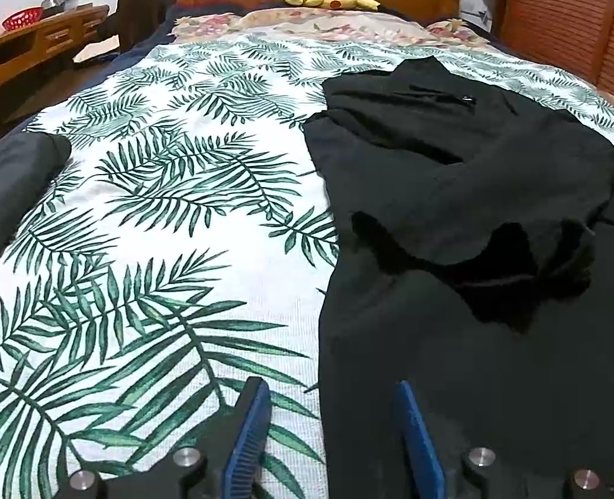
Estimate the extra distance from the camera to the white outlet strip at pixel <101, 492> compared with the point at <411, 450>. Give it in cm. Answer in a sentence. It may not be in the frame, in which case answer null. null
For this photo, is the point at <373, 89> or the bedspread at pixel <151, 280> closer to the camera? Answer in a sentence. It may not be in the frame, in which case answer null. When the point at <373, 89> and the bedspread at pixel <151, 280> are compared by distance to the camera, the closer is the bedspread at pixel <151, 280>.
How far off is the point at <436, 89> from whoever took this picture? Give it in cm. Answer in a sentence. The camera is separated from the point at <436, 89> by 49.7 cm.
